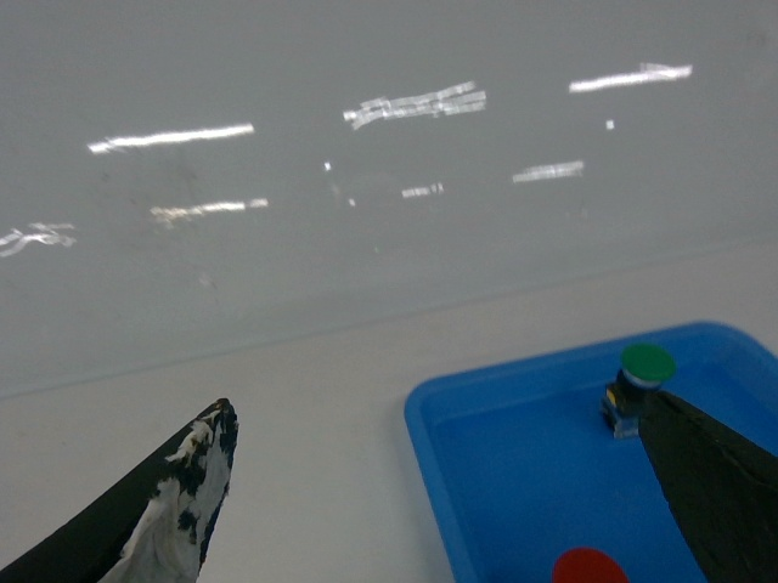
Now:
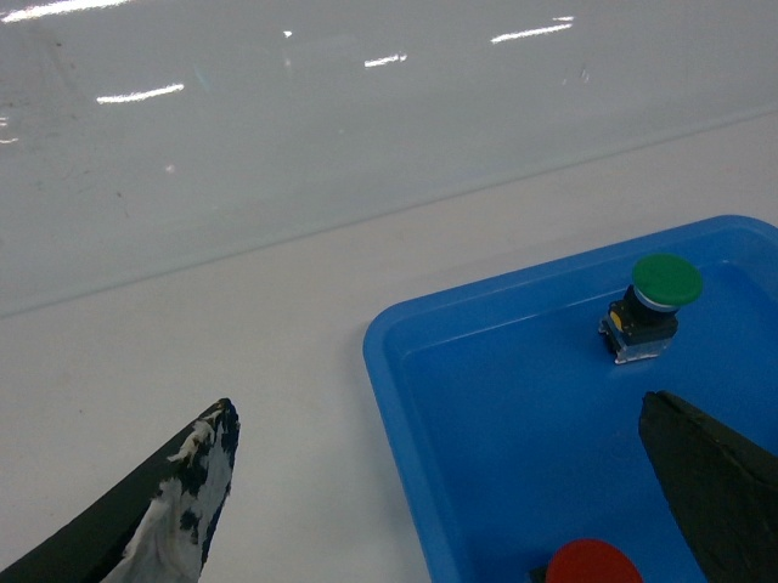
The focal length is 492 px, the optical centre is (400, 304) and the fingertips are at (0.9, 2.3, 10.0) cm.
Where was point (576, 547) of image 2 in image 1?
[574, 554]
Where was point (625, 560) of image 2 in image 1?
[614, 562]
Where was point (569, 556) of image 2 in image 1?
[568, 562]
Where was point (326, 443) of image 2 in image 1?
[369, 491]
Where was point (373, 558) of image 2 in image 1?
out of view
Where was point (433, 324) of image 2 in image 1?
[461, 397]
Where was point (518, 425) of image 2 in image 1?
[532, 482]
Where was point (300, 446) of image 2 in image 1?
[348, 492]
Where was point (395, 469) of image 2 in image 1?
[430, 509]
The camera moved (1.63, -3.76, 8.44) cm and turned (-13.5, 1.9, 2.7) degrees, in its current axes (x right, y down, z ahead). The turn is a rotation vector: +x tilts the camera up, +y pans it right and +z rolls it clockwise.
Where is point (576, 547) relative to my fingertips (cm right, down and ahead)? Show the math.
In image 1: (574, 554)
Lens distortion: small
Without the rotation = (574, 554) rotated by (13.5, -1.9, -2.7) degrees = (550, 413)
Parallax in y = 413 - 547 = -134 px
Pixels from centre = 413 - 304 = 109 px
Depth = (focal length * move down - pixels from centre * move ahead) / parallax = (492 * (-3.76) - 109 * 8.44) / (-134) = (-1849.92 - 919.96) / (-134) = -2769.88 / (-134) = 20.7 cm
Right of the camera = (x - centre x) * depth / focal length = (576 - 400) * 20.7 / 492 = 7.4 cm
Down from the camera = (y - centre y) * depth / focal length = (547 - 304) * 20.7 / 492 = 10.2 cm
Offset = (right, down, depth) - fingertips = (7.4, 10.2, 20.7) - (0.9, 2.3, 10.0) = (6.5, 7.9, 10.7) cm
Is that point where the fingertips would close? no
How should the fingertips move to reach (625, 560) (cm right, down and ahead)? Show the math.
In image 1: (614, 562)
Lens distortion: small
Without the rotation = (614, 562) rotated by (13.5, -1.9, -2.7) degrees = (586, 417)
Parallax in y = 417 - 560 = -143 px
Pixels from centre = 417 - 304 = 113 px
Depth = (focal length * move down - pixels from centre * move ahead) / parallax = (492 * (-3.76) - 113 * 8.44) / (-143) = (-1849.92 - 953.72) / (-143) = -2803.64 / (-143) = 19.6 cm
Right of the camera = (x - centre x) * depth / focal length = (625 - 400) * 19.6 / 492 = 9.0 cm
Down from the camera = (y - centre y) * depth / focal length = (560 - 304) * 19.6 / 492 = 10.2 cm
Offset = (right, down, depth) - fingertips = (9.0, 10.2, 19.6) - (0.9, 2.3, 10.0) = (8.1, 7.9, 9.6) cm
Is that point where the fingertips would close? no
